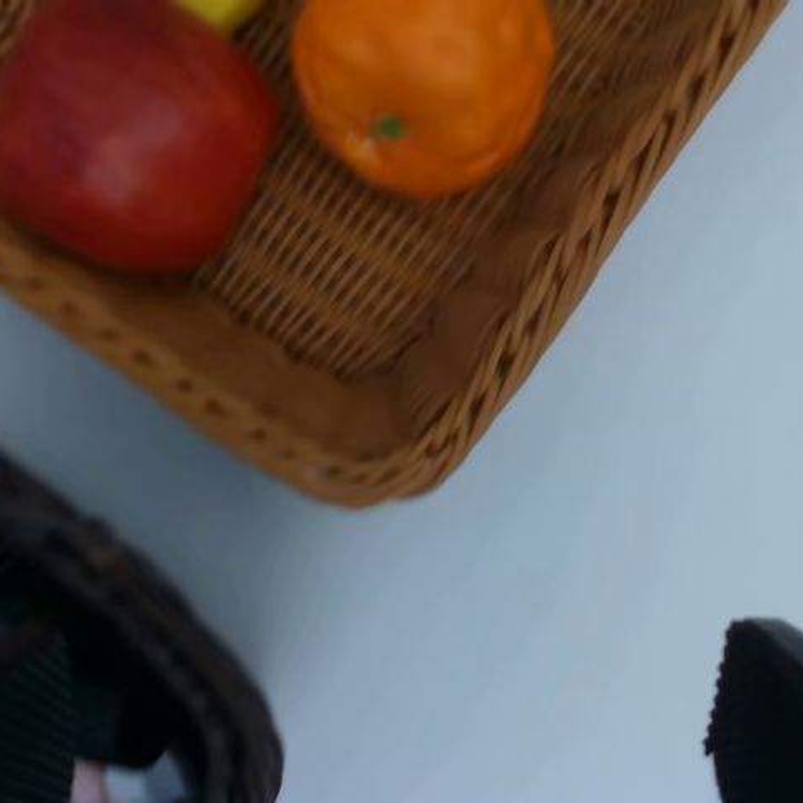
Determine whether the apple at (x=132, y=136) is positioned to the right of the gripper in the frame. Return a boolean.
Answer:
False
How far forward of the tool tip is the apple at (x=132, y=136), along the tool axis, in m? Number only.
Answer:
0.167
